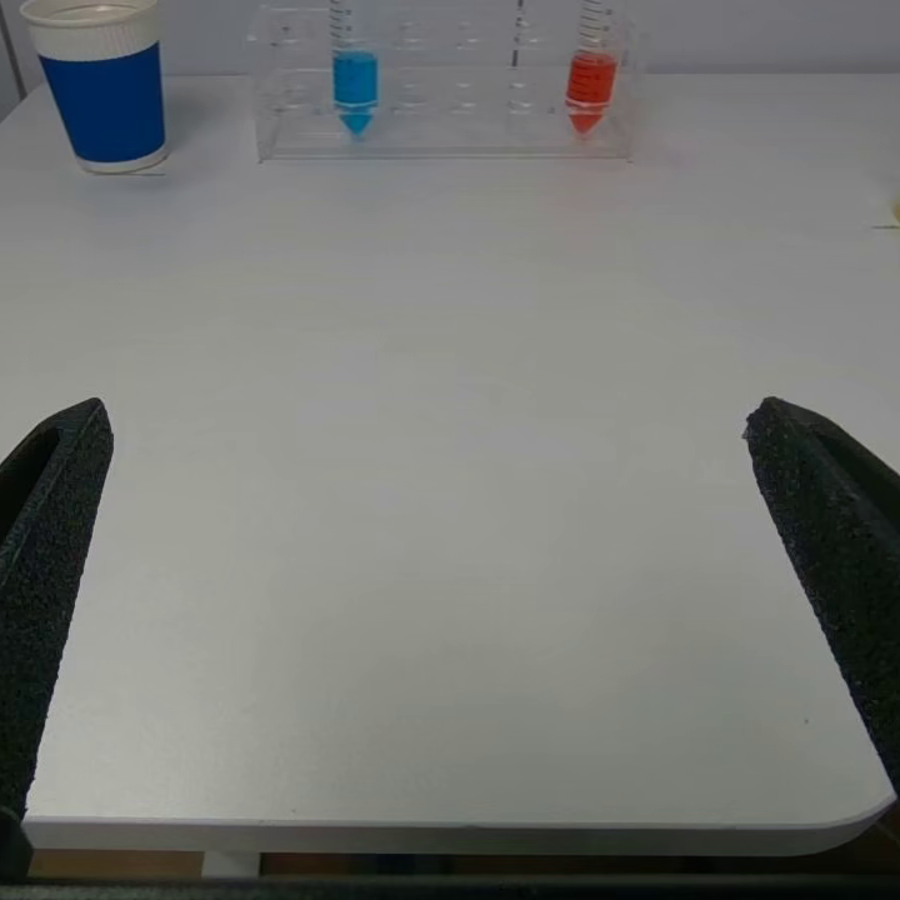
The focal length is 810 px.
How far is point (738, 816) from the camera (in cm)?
20.6
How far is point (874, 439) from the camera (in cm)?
31.1
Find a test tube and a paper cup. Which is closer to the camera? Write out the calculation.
Test tube: pixel (356, 70), depth ≈ 50.5 cm
Paper cup: pixel (95, 39), depth ≈ 45.4 cm
Compare the depths: 45.4 < 50.5
Closer to the camera: paper cup
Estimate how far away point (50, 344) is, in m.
0.371
